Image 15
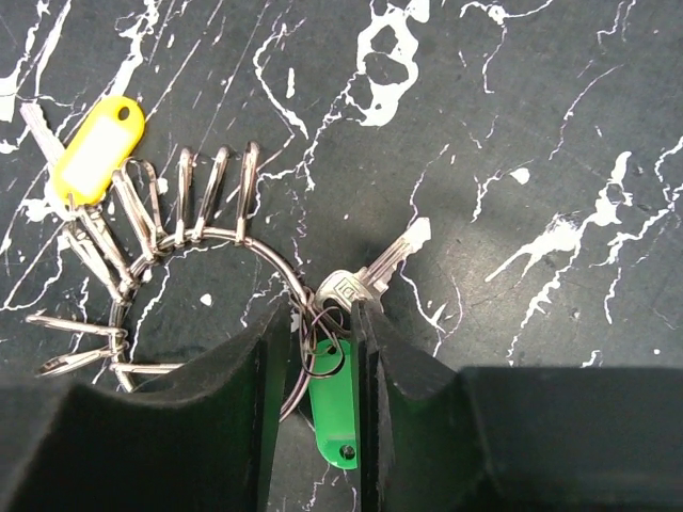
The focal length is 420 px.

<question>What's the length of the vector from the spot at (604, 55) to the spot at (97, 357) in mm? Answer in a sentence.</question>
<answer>The direct distance between the spot at (604, 55) and the spot at (97, 357) works out to 220 millimeters.</answer>
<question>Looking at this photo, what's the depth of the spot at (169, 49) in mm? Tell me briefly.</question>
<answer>The spot at (169, 49) is at a depth of 163 millimeters.</answer>
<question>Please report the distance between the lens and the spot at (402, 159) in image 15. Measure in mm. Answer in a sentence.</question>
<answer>The spot at (402, 159) in image 15 appears at a camera distance of 152 millimeters.</answer>
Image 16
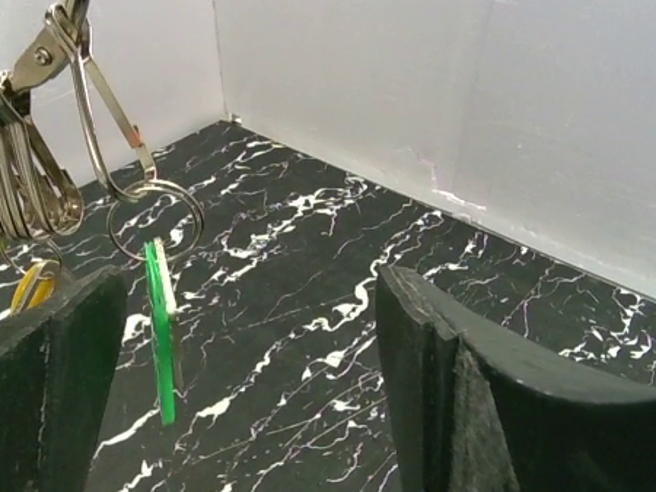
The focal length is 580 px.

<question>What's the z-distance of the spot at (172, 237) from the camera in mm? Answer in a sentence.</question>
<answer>The z-distance from the camera to the spot at (172, 237) is 633 millimeters.</answer>
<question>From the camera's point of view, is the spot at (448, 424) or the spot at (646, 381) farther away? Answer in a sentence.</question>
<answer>Between the spot at (646, 381) and the spot at (448, 424), the one lying at greater depth is the spot at (646, 381).</answer>
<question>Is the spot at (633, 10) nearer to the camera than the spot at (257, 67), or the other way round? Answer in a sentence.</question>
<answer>Between the spot at (633, 10) and the spot at (257, 67), the nearer to the camera turns out to be the spot at (633, 10).</answer>
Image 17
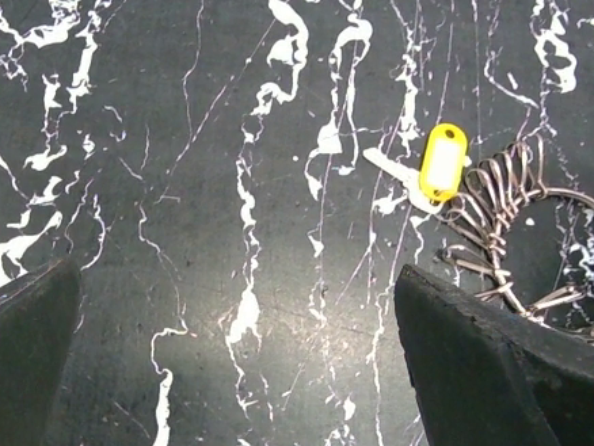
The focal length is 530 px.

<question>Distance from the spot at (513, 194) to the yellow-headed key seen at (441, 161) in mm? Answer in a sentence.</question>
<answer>Going straight from the yellow-headed key seen at (441, 161) to the spot at (513, 194) covers 45 millimeters.</answer>
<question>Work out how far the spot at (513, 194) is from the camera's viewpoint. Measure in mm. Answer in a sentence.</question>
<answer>From the look of it, the spot at (513, 194) is 313 millimeters from the camera.</answer>
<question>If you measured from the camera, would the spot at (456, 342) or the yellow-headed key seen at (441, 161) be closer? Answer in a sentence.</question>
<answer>Of the spot at (456, 342) and the yellow-headed key seen at (441, 161), the shallower in depth is the spot at (456, 342).</answer>
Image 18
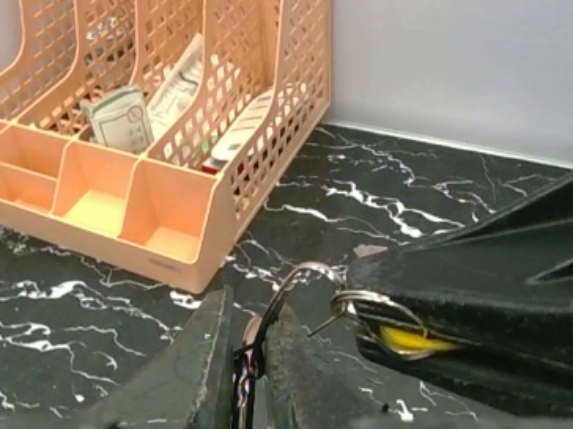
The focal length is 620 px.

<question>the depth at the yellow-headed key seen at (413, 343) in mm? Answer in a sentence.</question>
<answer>The estimated depth of the yellow-headed key seen at (413, 343) from the camera is 120 millimeters.</answer>
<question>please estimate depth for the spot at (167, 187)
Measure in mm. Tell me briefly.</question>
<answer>The spot at (167, 187) is at a depth of 559 millimeters.</answer>
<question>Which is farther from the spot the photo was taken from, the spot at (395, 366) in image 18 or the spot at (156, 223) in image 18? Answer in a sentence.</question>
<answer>Comparing how far the spot at (395, 366) in image 18 and the spot at (156, 223) in image 18 are from the camera, the farther is the spot at (156, 223) in image 18.</answer>
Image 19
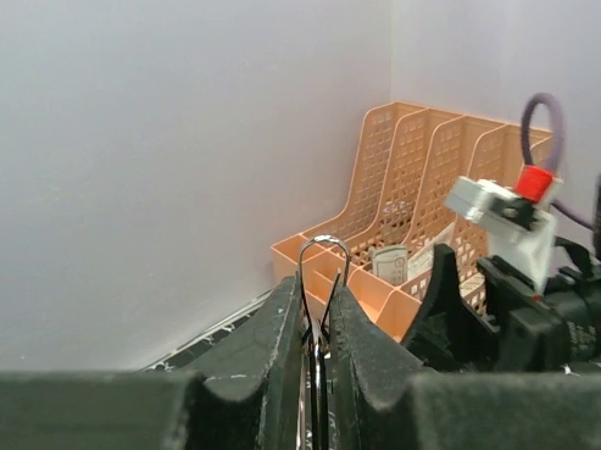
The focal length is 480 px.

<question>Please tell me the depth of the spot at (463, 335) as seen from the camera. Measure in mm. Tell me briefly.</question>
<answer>The camera depth at the spot at (463, 335) is 362 millimeters.</answer>
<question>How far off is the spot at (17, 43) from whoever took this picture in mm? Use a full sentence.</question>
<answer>The distance from the camera to the spot at (17, 43) comes out to 544 millimeters.</answer>
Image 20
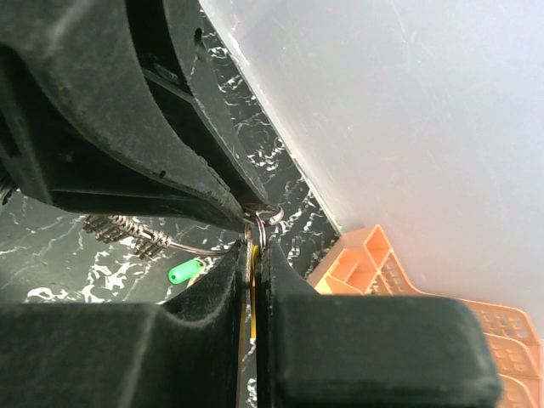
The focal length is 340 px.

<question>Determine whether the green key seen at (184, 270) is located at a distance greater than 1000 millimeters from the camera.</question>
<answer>No.</answer>
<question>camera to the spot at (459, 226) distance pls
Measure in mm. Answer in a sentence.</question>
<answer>The camera sees the spot at (459, 226) at a depth of 631 millimeters.</answer>
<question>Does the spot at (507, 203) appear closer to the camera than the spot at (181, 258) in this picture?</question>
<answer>No.</answer>
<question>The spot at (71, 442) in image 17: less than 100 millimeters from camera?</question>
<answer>No.</answer>
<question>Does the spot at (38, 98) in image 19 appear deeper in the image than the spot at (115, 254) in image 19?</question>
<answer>No.</answer>
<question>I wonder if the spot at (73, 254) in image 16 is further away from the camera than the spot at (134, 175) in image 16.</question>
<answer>No.</answer>
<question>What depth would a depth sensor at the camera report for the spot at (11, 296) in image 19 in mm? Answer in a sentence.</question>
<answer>The spot at (11, 296) in image 19 is at a depth of 613 millimeters.</answer>
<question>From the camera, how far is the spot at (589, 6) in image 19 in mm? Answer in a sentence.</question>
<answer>Along the camera's viewing axis, the spot at (589, 6) in image 19 is 594 millimeters out.</answer>
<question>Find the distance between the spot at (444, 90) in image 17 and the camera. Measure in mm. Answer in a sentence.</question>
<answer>The spot at (444, 90) in image 17 lies at roughly 325 millimeters from the camera.</answer>
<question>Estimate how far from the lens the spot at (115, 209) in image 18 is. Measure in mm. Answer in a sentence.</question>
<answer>The camera sees the spot at (115, 209) in image 18 at a depth of 596 millimeters.</answer>
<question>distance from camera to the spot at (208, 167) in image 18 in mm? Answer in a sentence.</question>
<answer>The distance from the camera to the spot at (208, 167) in image 18 is 637 millimeters.</answer>
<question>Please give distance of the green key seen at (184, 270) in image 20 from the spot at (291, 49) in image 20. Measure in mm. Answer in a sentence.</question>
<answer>The green key seen at (184, 270) in image 20 and the spot at (291, 49) in image 20 sit about 447 millimeters from each other.</answer>
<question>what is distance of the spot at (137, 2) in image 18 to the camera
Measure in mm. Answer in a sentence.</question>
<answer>The spot at (137, 2) in image 18 is at a depth of 619 millimeters.</answer>
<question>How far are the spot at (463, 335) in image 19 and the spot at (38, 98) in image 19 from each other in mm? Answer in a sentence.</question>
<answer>A string stretched from the spot at (463, 335) in image 19 to the spot at (38, 98) in image 19 would measure 537 millimeters.</answer>
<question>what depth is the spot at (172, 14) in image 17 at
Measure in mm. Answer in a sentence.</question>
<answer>In camera coordinates, the spot at (172, 14) in image 17 has a depth of 308 millimeters.</answer>
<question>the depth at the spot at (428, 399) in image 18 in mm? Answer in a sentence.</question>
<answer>The z-distance from the camera to the spot at (428, 399) in image 18 is 465 millimeters.</answer>
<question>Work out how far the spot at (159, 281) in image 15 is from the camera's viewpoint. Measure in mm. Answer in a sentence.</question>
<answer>The spot at (159, 281) in image 15 is at a depth of 166 millimeters.</answer>
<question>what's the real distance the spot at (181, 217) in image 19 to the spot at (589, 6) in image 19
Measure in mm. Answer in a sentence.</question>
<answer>In the real scene, the spot at (181, 217) in image 19 and the spot at (589, 6) in image 19 are separated by 631 millimeters, point to point.</answer>
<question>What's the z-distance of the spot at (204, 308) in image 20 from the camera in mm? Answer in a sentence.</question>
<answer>Along the camera's viewing axis, the spot at (204, 308) in image 20 is 71 millimeters out.</answer>
